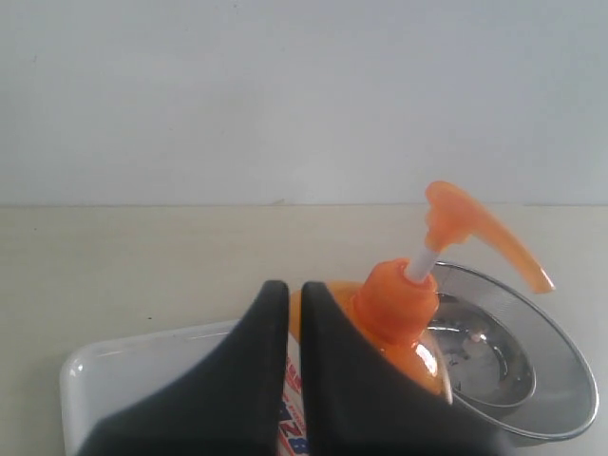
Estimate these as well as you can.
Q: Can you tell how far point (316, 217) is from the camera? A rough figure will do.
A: 71 centimetres.
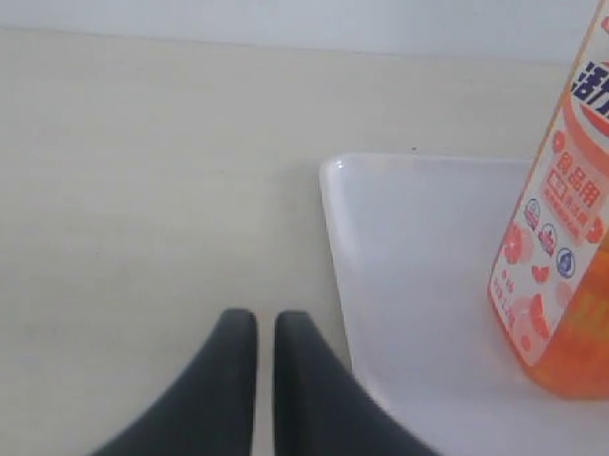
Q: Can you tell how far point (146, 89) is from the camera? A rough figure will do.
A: 56 centimetres.
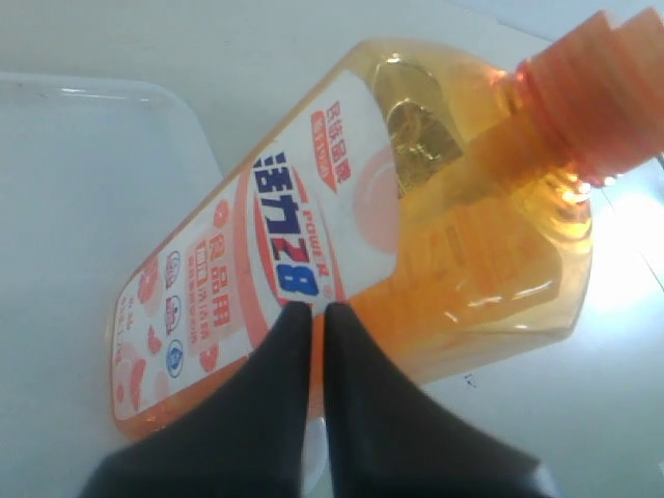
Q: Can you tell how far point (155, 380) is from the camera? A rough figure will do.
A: 20 centimetres.
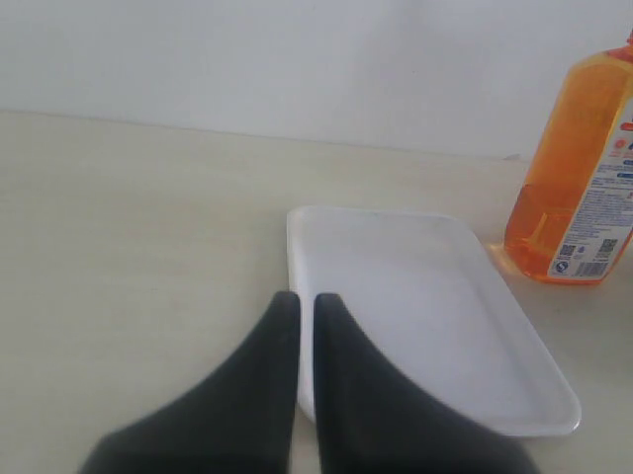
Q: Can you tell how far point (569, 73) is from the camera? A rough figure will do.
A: 42 centimetres.
